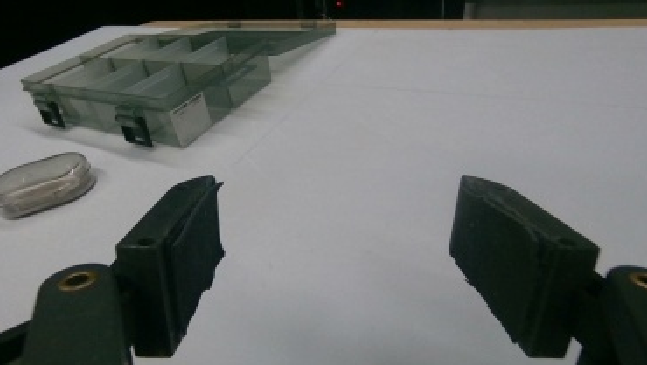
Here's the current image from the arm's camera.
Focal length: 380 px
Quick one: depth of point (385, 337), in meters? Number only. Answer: 0.15
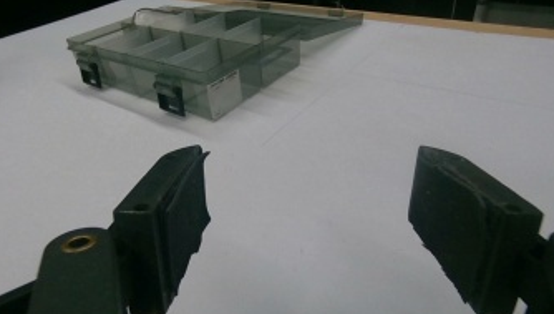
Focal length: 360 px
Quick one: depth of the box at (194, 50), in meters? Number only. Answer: 0.30
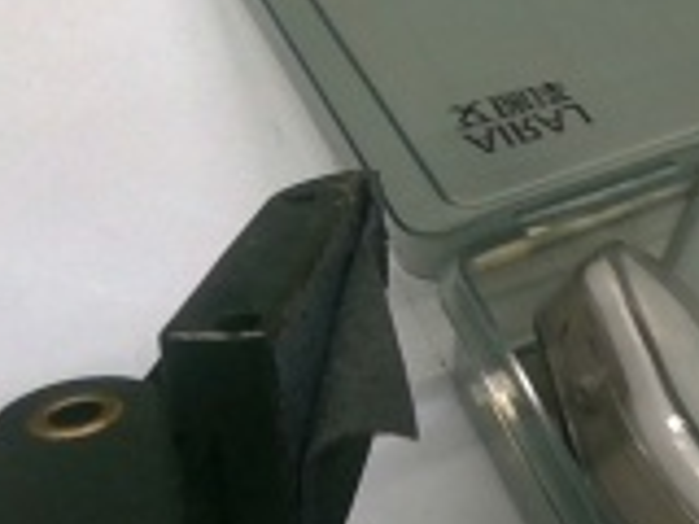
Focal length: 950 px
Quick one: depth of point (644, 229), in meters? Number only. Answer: 0.16
